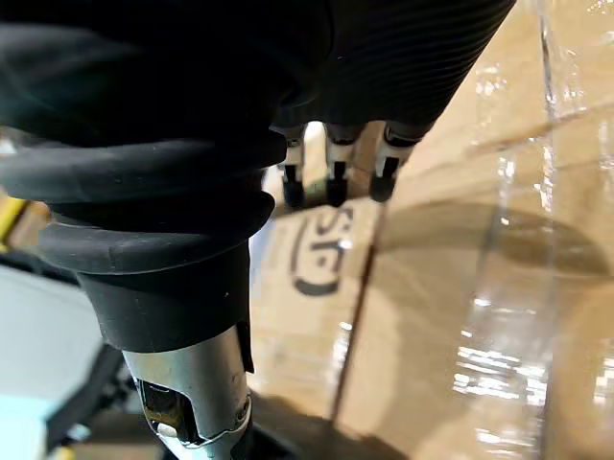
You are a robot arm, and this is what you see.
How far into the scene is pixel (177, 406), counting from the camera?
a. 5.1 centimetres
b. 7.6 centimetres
b.
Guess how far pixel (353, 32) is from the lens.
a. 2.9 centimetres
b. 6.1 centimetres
b.
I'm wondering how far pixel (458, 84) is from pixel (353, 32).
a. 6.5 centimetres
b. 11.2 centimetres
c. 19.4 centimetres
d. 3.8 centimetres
d.
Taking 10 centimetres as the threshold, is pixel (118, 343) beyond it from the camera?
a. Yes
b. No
b.
